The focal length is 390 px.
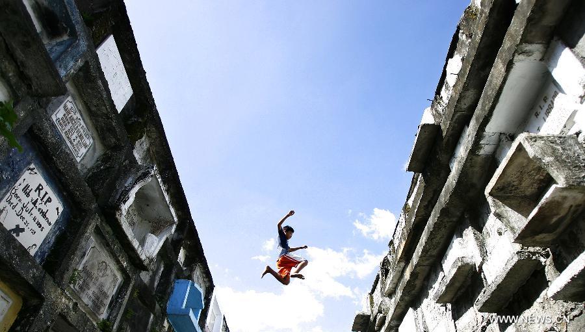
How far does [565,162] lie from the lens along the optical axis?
7.36 feet

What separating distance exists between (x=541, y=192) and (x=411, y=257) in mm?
2792

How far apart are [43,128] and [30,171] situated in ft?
1.50

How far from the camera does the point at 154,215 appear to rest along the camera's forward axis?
6902 millimetres

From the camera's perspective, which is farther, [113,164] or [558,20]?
[113,164]

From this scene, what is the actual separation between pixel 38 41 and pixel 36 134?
1016mm

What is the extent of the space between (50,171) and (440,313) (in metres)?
4.78

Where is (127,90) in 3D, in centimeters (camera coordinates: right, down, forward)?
(-253, -115, 595)

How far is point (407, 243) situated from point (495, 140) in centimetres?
213

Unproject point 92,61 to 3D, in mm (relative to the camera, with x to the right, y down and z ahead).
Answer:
(-2440, -1278, 4750)

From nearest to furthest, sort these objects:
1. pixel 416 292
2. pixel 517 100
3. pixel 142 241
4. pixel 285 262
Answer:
pixel 517 100 < pixel 416 292 < pixel 142 241 < pixel 285 262

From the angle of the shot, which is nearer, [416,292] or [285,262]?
[416,292]

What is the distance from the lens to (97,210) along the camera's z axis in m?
5.11

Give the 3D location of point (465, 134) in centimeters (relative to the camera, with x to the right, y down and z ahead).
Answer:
(158, -28, 355)

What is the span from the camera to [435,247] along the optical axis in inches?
177

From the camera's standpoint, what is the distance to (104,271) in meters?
5.54

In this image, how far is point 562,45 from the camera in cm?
258

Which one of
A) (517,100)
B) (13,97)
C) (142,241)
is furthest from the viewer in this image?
(142,241)

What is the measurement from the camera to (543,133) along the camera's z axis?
285cm

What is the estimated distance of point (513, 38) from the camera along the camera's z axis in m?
2.73

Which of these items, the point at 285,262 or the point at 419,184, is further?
the point at 285,262

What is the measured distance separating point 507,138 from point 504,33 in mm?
840

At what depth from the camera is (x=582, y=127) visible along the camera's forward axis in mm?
2461
